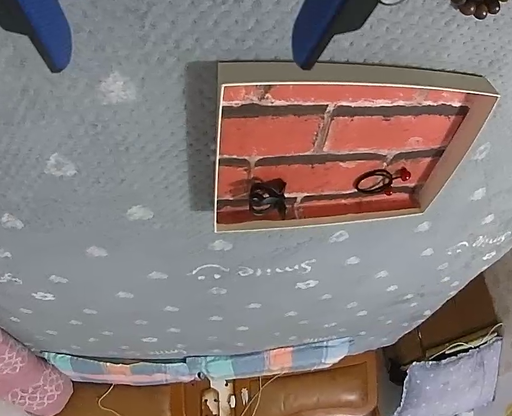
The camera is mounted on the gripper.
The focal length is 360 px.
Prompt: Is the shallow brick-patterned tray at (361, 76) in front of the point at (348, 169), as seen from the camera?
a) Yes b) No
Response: a

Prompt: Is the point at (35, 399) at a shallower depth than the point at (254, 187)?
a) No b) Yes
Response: a

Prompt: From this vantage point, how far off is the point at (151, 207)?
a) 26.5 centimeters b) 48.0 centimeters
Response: b

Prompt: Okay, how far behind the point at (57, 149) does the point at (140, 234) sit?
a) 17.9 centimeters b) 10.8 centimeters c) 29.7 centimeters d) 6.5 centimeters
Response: a

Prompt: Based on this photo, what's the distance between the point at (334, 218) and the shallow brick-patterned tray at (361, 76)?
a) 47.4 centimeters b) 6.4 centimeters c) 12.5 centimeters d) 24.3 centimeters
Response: d

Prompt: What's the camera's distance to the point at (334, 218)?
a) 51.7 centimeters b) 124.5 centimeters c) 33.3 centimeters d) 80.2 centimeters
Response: a

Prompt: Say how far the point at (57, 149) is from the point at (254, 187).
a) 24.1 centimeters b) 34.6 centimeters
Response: a

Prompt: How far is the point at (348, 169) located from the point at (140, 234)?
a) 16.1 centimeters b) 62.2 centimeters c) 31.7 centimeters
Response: c

